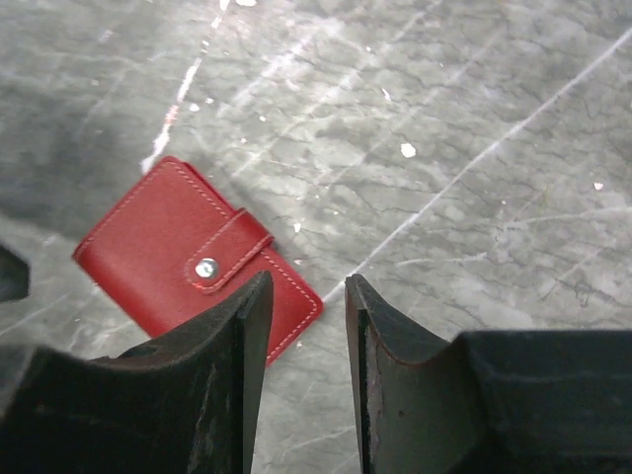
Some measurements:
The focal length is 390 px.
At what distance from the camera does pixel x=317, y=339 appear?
About 204 millimeters.

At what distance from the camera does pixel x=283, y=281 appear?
About 185 millimeters.

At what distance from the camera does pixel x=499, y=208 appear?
About 197 millimeters.

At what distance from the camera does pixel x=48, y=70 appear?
About 201 millimeters.

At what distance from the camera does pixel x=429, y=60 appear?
About 194 millimeters.

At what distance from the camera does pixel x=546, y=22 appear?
About 191 millimeters.

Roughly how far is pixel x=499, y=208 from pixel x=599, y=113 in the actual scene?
About 69 millimeters.

